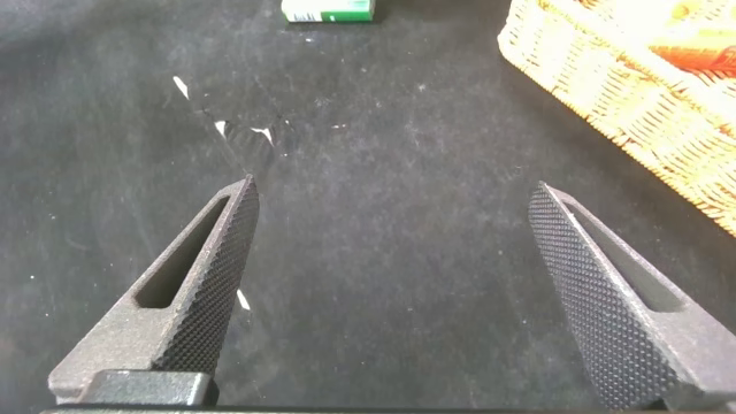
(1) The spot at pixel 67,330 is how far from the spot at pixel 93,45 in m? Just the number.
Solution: 0.281
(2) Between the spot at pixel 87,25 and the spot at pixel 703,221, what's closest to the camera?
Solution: spot at pixel 703,221
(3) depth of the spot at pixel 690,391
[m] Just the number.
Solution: 0.069
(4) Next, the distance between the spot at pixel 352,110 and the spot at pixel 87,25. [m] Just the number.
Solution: 0.311
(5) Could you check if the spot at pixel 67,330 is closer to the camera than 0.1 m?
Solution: Nope.
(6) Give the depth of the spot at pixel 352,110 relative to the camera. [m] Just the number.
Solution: 0.302
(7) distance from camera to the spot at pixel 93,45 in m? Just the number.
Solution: 0.372
